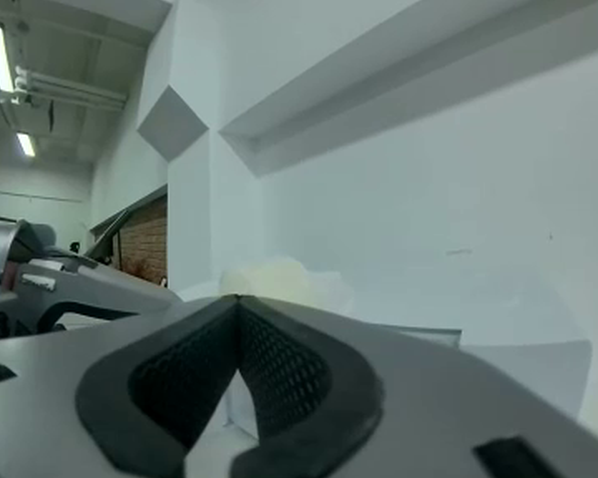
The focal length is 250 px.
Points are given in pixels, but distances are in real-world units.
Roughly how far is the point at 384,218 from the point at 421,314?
22.7cm

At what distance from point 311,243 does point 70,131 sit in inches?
189.80

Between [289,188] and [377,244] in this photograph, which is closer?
[377,244]

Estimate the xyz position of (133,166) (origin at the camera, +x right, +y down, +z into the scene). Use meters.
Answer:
(-1.358, -0.550, 1.721)

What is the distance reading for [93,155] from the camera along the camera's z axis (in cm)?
376.2

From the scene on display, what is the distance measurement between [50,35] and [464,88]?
3451 millimetres

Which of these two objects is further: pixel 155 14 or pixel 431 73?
pixel 155 14

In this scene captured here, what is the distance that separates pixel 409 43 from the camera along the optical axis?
44.3 centimetres

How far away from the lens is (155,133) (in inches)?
34.11

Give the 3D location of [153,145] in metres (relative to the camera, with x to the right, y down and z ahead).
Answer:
(-0.643, -0.400, 0.936)

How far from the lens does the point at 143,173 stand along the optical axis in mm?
1517

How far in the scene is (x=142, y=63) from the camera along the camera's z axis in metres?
1.872

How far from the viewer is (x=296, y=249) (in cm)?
77.7

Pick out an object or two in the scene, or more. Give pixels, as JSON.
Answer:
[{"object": "wall", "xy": [514, 138]}]

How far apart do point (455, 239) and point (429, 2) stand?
0.458 metres

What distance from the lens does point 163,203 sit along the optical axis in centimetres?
164.9

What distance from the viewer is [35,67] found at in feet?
4.941

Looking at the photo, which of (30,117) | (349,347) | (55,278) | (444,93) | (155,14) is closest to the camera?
(349,347)
